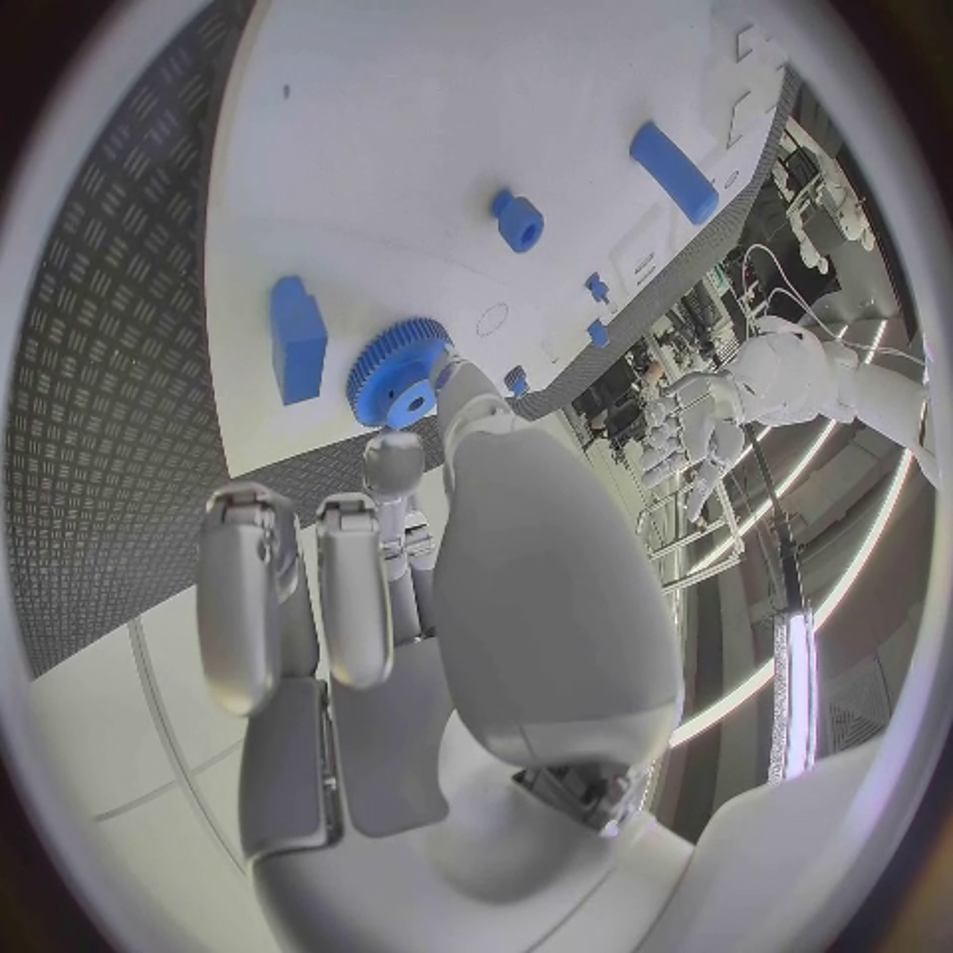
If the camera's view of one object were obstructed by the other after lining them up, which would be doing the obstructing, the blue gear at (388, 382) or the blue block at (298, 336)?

The blue block.

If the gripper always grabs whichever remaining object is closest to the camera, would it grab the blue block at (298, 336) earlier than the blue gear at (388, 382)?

Yes.

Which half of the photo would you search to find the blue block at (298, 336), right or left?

Left.

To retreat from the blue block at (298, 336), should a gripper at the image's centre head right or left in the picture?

Right.

